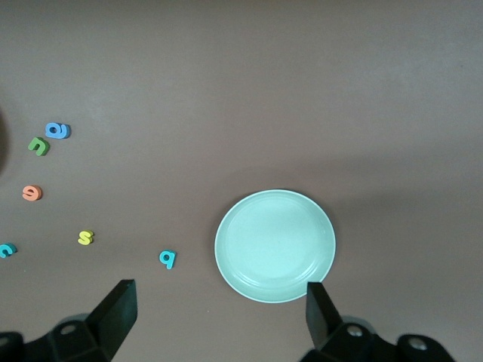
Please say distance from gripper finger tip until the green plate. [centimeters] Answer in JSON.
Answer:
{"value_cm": 34.4}
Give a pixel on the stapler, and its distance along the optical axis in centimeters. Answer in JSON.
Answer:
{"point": null, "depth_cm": null}
